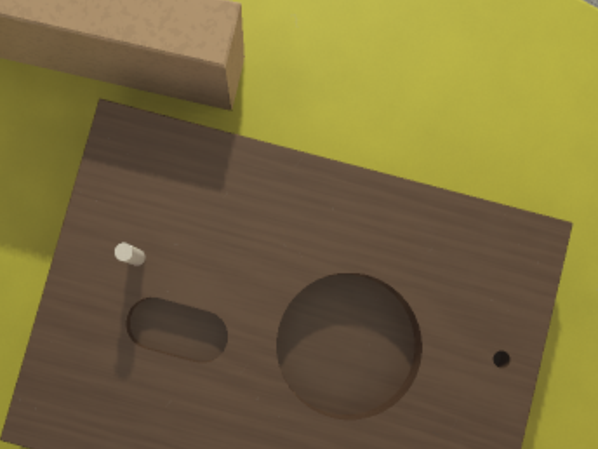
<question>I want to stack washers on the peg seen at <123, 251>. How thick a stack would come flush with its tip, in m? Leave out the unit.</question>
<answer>0.025</answer>
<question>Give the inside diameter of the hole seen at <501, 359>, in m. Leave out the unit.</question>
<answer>0.006</answer>
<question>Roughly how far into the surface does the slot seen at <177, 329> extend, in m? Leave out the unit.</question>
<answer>0.008</answer>
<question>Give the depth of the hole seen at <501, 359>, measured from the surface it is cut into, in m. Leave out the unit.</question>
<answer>0.010</answer>
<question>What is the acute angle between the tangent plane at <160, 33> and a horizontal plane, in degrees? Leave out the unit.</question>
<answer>0</answer>
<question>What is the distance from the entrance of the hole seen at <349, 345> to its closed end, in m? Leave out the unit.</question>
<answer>0.013</answer>
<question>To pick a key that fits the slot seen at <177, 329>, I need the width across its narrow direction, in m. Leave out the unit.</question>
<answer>0.017</answer>
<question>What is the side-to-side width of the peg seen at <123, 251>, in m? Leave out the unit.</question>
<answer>0.005</answer>
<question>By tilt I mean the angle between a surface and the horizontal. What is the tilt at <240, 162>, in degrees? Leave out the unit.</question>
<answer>0</answer>
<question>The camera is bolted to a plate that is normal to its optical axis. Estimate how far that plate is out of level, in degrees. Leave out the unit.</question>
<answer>7</answer>
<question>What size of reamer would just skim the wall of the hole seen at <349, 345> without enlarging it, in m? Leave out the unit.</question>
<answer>0.047</answer>
